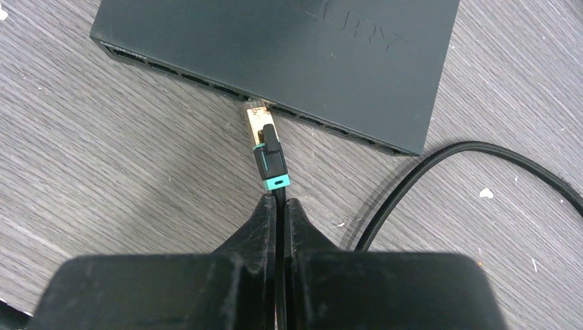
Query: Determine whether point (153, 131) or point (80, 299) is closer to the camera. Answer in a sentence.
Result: It's point (80, 299).
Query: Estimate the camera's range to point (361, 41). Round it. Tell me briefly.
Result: Roughly 14 centimeters.
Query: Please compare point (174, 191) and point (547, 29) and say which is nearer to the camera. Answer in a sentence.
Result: Point (174, 191) sits closer.
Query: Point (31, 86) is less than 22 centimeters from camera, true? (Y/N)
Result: Y
